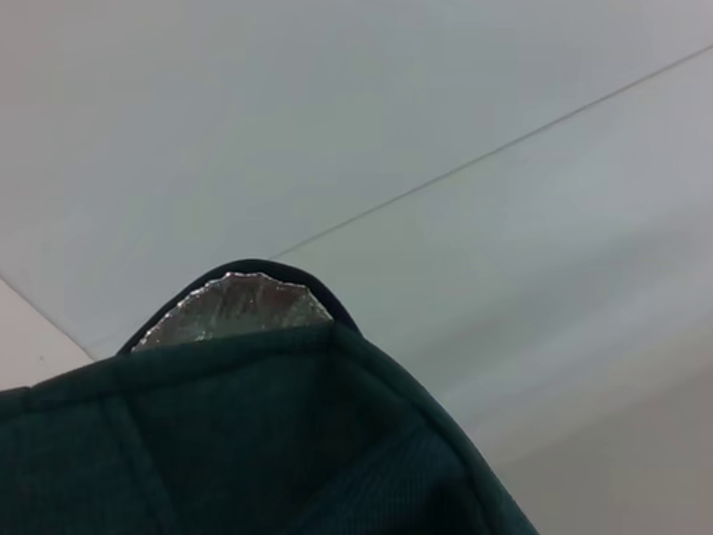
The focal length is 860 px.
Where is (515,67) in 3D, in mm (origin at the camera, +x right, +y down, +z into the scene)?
(109, -138, 600)

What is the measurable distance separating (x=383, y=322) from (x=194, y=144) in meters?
0.383

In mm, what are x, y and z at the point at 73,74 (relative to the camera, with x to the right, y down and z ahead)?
(-147, -100, 446)

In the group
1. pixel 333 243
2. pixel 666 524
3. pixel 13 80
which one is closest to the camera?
pixel 13 80

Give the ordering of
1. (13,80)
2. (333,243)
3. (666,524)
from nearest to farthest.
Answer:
1. (13,80)
2. (333,243)
3. (666,524)

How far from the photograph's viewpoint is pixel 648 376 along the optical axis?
1513mm

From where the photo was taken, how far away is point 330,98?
0.546m

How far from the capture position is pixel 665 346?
138.9 centimetres

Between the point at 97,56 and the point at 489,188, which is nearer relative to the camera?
the point at 97,56

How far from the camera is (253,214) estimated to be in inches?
24.21

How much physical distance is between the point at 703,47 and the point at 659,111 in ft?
0.222

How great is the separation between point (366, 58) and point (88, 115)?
0.556 feet

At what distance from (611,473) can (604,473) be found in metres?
0.013

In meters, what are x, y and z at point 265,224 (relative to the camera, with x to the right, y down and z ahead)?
(-0.067, -0.031, 0.632)

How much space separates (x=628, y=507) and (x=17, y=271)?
1.376 m

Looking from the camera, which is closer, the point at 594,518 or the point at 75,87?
the point at 75,87

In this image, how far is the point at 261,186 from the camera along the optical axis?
592 mm

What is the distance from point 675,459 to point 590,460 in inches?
6.01

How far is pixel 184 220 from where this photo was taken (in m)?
0.588

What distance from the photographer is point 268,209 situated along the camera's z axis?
0.618 metres

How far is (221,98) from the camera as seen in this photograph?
1.658 feet

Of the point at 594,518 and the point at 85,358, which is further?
the point at 594,518

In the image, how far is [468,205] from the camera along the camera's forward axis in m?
0.735
